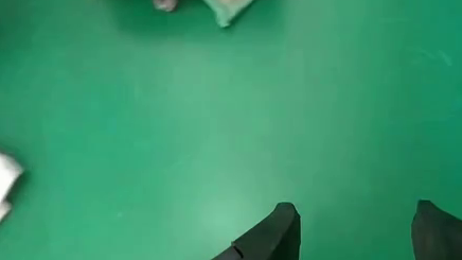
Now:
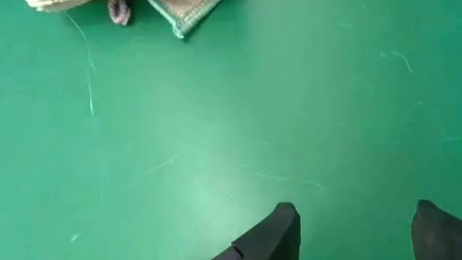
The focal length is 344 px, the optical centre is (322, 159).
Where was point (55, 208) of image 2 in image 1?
[101, 185]
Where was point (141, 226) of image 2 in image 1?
[182, 207]
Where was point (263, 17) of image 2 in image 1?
[304, 9]
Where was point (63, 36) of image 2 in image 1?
[111, 21]
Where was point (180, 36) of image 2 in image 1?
[222, 25]
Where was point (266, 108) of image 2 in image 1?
[305, 99]
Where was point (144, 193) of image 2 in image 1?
[185, 175]
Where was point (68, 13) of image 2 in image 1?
out of view
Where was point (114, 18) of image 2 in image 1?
[160, 4]
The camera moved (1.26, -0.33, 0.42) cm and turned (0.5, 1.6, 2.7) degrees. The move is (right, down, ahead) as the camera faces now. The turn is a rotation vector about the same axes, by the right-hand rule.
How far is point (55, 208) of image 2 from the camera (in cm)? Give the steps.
In image 1: (101, 185)
Lens distortion: small
With the camera's turn undone = (101, 185) rotated by (-0.5, -1.6, -2.7) degrees = (89, 199)
Parallax in x = 89 − 55 = 34 px
Pixels from centre = 89 − 322 = -233 px
Depth = (focal length × move right − pixels from centre × move ahead) / parallax = (344 × 1.26 − (-233) × 0.42) / 34 = (433.44 − (-97.86)) / 34 = 531.3 / 34 = 15.6 cm
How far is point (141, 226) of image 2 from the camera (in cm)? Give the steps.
In image 1: (182, 207)
Lens distortion: small
With the camera's turn undone = (182, 207) rotated by (-0.5, -1.6, -2.7) degrees = (173, 218)
Parallax in x = 173 − 141 = 32 px
Pixels from centre = 173 − 322 = -149 px
Depth = (focal length × move right − pixels from centre × move ahead) / parallax = (344 × 1.26 − (-149) × 0.42) / 32 = (433.44 − (-62.58)) / 32 = 496.02 / 32 = 15.5 cm
